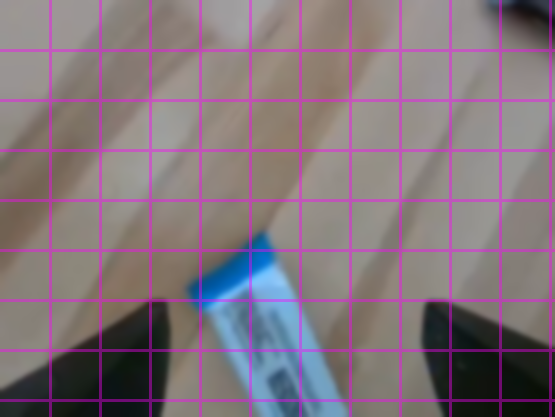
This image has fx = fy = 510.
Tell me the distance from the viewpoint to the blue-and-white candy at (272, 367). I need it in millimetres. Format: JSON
{"answer_mm": 181}
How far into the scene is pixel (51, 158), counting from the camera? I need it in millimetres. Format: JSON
{"answer_mm": 159}
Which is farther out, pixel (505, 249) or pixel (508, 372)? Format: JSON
{"answer": "pixel (505, 249)"}
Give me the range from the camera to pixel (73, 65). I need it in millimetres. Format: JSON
{"answer_mm": 161}
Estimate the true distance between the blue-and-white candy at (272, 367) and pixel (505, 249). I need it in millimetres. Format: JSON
{"answer_mm": 122}
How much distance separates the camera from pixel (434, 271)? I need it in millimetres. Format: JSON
{"answer_mm": 218}
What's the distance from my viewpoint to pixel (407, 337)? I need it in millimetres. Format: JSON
{"answer_mm": 213}
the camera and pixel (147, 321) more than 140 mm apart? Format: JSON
{"answer": false}
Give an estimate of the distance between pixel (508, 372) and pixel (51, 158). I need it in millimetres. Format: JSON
{"answer_mm": 141}
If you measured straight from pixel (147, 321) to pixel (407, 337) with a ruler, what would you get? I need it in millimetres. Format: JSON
{"answer_mm": 148}
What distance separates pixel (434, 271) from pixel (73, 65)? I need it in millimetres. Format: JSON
{"answer_mm": 160}
